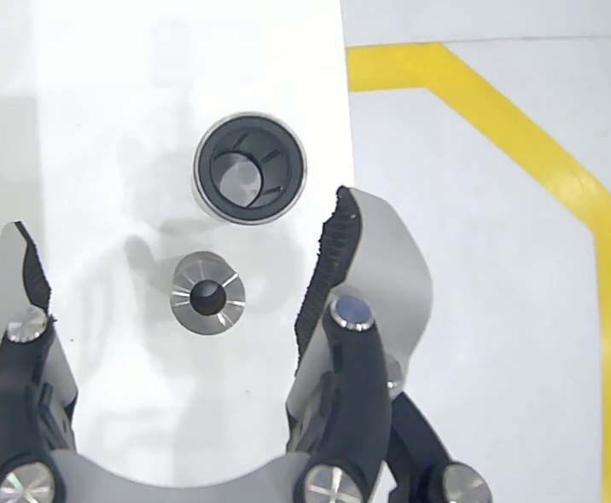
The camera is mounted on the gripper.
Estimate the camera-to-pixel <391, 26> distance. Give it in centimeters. 86.6cm
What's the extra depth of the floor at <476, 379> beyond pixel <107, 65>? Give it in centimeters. 73.8cm
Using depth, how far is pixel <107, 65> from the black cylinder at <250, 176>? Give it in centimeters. 11.2cm
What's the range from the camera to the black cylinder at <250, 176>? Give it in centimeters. 24.4cm
